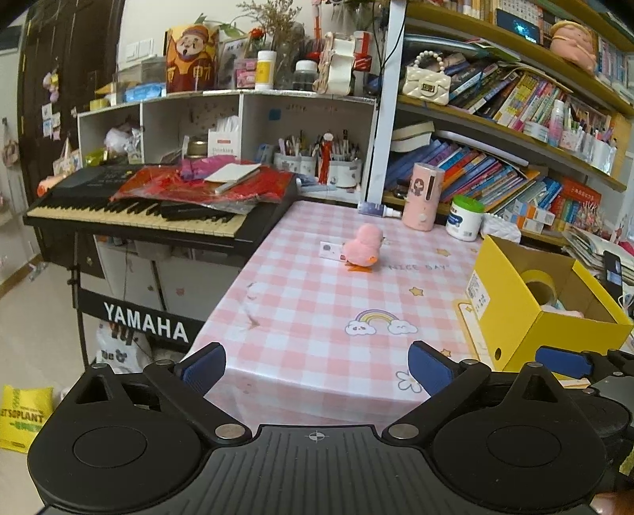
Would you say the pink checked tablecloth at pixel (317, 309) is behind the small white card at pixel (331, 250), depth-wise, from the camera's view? no
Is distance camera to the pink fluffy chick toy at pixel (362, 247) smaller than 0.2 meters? no
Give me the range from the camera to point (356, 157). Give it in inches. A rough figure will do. ~37 inches
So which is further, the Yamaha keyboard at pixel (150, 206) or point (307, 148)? point (307, 148)
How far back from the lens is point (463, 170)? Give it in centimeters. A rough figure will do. ~78 centimeters
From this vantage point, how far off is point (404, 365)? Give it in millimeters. ~347 millimeters
